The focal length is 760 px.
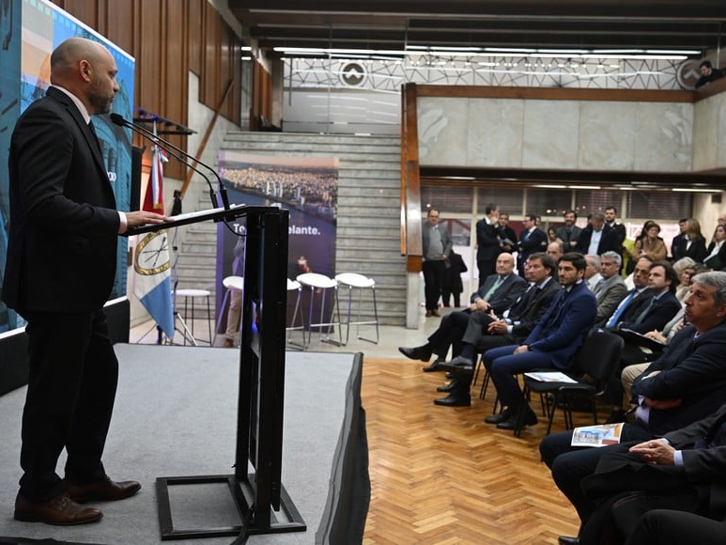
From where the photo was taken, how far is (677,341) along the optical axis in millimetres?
3694

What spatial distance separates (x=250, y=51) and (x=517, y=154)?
569 centimetres

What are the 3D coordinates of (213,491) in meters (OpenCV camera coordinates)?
(-0.51, 0.75, 2.58)

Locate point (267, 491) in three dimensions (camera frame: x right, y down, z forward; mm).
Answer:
(-281, 643, 2218)

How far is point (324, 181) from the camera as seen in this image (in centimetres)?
782

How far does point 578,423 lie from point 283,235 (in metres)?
3.83

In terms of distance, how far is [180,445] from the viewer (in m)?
3.14

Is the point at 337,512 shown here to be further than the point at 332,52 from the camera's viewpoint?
No

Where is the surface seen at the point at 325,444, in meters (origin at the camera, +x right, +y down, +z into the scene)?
(-0.16, 0.74, 3.26)

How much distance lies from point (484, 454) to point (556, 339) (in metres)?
0.95

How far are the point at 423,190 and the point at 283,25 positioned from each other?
13.5ft

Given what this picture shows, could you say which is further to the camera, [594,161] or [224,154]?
[594,161]

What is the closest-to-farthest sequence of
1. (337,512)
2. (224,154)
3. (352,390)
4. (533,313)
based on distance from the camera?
(337,512), (352,390), (533,313), (224,154)

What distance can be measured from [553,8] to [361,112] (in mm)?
3824

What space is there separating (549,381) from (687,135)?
31.3 feet

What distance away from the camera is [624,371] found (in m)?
5.07

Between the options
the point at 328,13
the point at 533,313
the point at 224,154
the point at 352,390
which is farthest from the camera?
the point at 328,13

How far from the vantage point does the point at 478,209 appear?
48.5 ft

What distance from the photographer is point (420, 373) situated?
7.08 meters

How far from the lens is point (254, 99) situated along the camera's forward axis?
15.5m

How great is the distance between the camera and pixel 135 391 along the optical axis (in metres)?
4.06

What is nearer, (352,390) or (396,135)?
(352,390)

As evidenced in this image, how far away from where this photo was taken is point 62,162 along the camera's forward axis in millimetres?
2051
